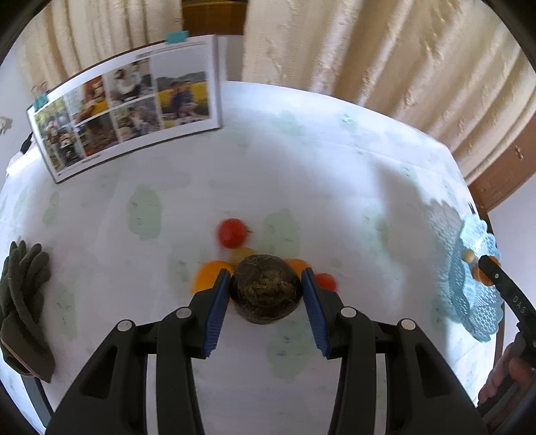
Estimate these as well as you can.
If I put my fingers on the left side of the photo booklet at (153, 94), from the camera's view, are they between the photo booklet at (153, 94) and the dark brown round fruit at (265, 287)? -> no
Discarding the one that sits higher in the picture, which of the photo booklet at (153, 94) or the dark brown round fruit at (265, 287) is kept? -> the dark brown round fruit
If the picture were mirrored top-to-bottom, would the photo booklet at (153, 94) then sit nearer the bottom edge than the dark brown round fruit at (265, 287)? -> yes
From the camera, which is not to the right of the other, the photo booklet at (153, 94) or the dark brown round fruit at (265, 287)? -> the photo booklet
